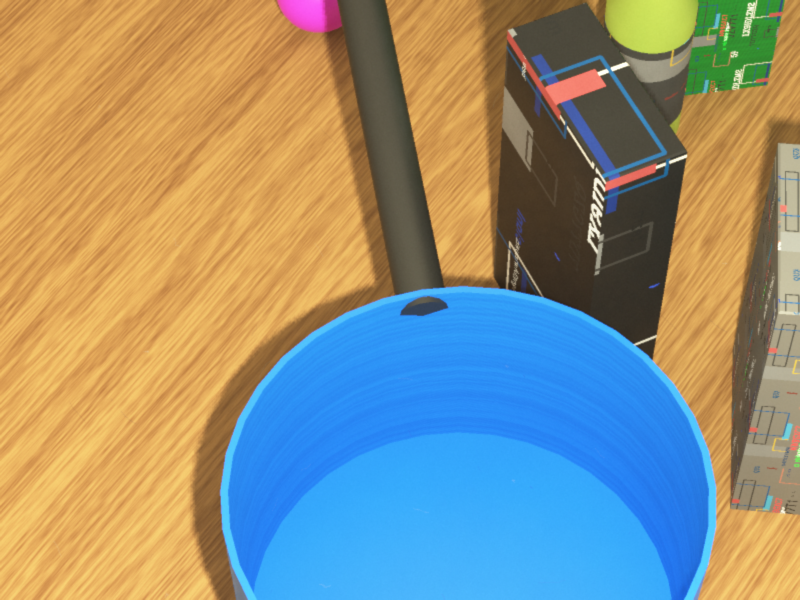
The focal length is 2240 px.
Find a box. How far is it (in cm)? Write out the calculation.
Position in the image: (585, 177)
Opposite edges: (584, 312), (600, 25)
Apparent span = √((600 − 584)² + (312 − 25)²) = 287 px
Actual span ≈ 12.8 cm
Distance = focal length × actual span / apparent span = 2240 × 12.8 / 287 = 99.9 cm
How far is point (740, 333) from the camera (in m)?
1.046
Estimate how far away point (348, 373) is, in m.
0.984
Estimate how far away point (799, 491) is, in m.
1.011
